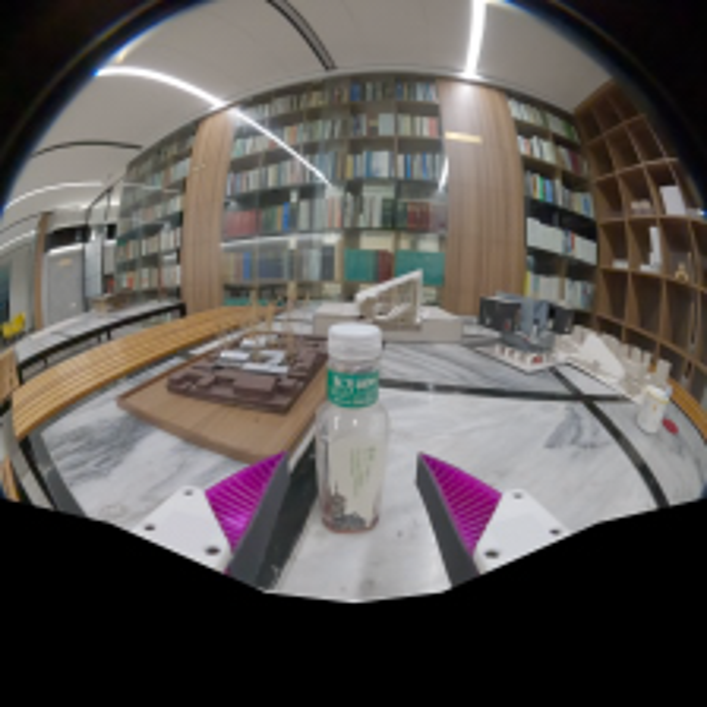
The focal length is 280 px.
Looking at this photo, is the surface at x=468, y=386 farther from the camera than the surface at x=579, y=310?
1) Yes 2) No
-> 2) No
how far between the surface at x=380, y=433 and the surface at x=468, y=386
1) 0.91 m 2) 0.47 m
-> 2) 0.47 m
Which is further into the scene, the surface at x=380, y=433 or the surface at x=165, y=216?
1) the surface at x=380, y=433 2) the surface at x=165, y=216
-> 2) the surface at x=165, y=216
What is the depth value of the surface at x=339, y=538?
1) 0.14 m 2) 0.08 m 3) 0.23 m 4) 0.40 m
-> 3) 0.23 m
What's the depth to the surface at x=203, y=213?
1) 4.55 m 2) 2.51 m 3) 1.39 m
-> 2) 2.51 m
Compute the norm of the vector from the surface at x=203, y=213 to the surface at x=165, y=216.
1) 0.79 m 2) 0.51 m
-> 1) 0.79 m
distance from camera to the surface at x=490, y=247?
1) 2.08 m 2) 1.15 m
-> 1) 2.08 m
